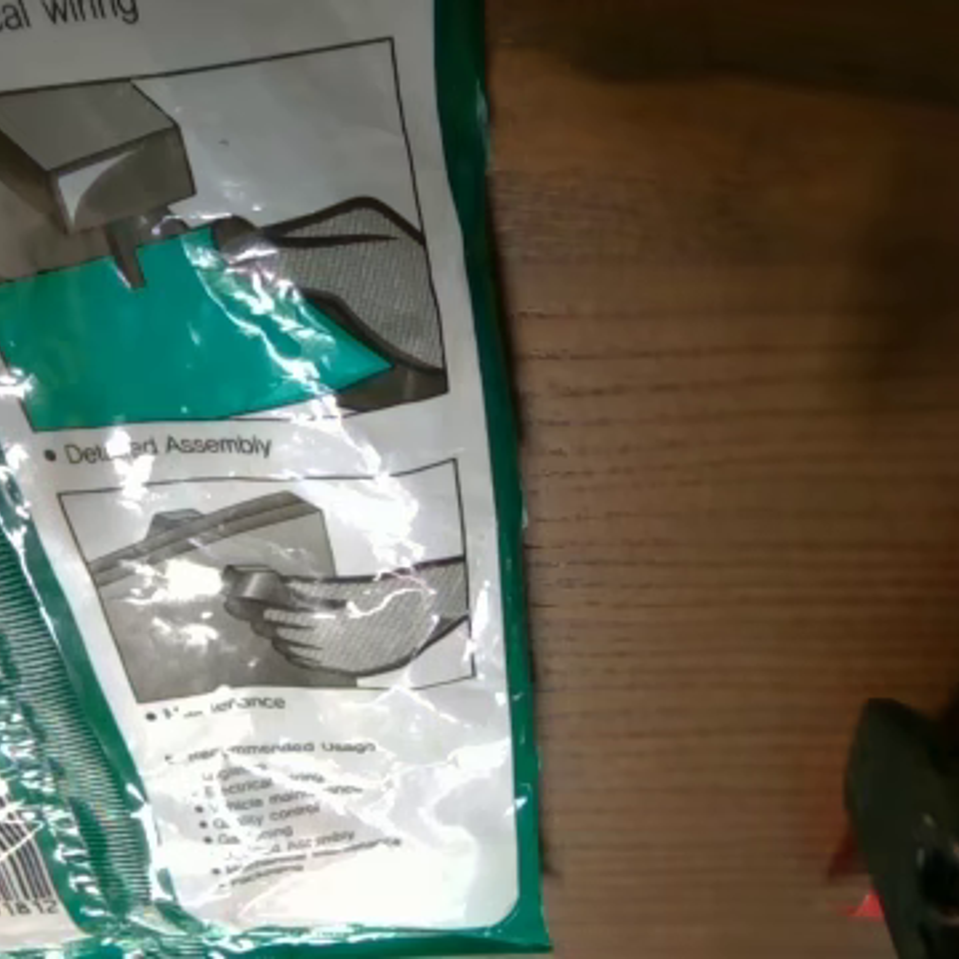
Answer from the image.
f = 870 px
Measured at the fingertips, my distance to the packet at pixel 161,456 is 48 millimetres.
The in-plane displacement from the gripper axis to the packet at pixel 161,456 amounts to 28 millimetres left and 30 millimetres up.
